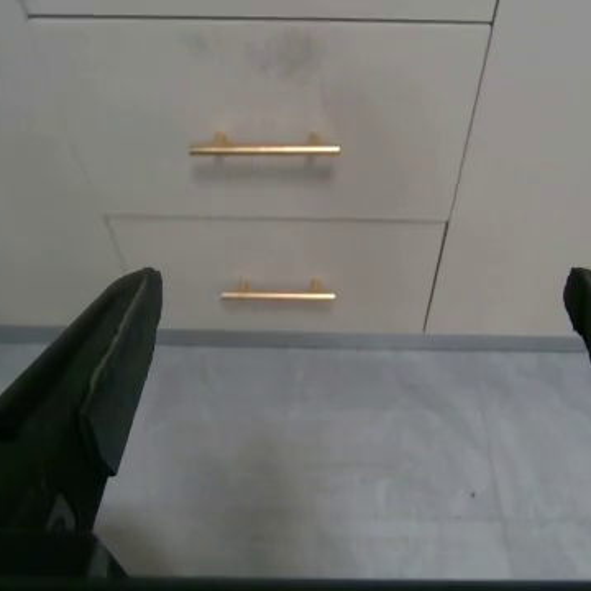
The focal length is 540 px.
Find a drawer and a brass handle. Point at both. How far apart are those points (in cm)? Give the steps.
Drawer: pixel (163, 82), depth: about 50.7 cm
Brass handle: pixel (222, 146), depth: about 55.5 cm
Gap across the image: about 6.7 cm
Depth gap = 55.5 - 50.7 = 4.8 cm
Total distance = sqrt(gap across the image^2 + depth gap^2) = sqrt(6.7^2 + 4.8^2) = 8.2 cm
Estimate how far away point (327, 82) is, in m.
0.504
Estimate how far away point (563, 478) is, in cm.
67.5
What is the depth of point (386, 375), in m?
0.783
